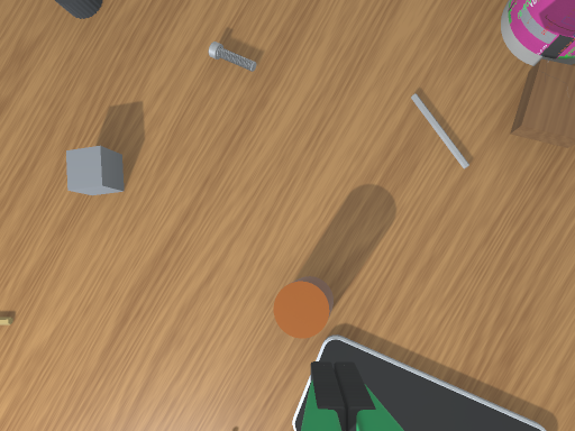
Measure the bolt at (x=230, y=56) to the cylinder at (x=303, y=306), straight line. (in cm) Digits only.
20.3
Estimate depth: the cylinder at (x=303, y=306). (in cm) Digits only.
25.6
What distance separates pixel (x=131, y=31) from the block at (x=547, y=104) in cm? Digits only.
32.7
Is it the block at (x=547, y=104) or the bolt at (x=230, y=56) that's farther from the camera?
bolt
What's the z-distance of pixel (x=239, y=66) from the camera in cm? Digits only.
33.0
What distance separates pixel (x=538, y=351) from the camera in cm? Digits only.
27.7
